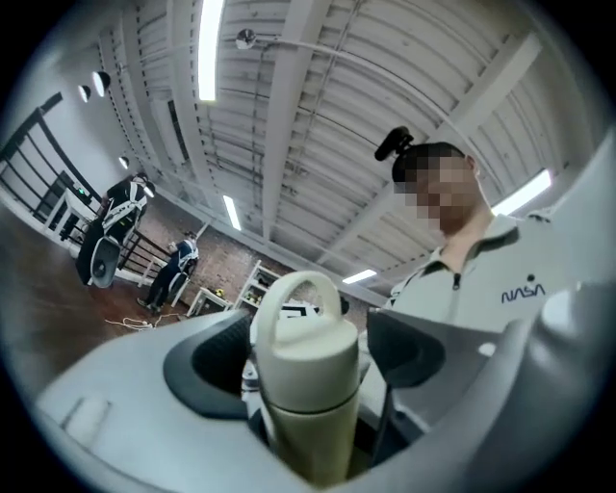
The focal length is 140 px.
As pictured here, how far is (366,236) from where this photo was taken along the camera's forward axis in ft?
8.720

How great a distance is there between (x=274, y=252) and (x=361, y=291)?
9.199 feet

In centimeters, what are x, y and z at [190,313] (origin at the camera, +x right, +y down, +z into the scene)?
(-258.9, 154.5, 247.2)

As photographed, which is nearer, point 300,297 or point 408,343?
point 408,343

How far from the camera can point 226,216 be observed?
12.100 feet

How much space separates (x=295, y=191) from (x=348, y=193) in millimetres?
879

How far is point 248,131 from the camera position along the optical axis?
1.657 meters

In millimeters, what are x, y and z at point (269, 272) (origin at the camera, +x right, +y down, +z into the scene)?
(-927, 707, 3311)

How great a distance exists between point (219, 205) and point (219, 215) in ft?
1.179

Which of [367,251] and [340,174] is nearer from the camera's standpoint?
[340,174]

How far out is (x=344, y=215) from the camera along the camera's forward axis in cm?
243.9

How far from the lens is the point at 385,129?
3.783 ft

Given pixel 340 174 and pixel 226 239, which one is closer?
pixel 340 174

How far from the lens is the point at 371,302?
3999mm

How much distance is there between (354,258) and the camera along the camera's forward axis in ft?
11.315

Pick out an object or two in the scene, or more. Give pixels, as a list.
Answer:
- lid [309,337]
- loop handle [300,288]

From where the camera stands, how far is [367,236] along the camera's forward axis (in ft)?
8.684

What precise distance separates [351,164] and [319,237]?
1881 millimetres
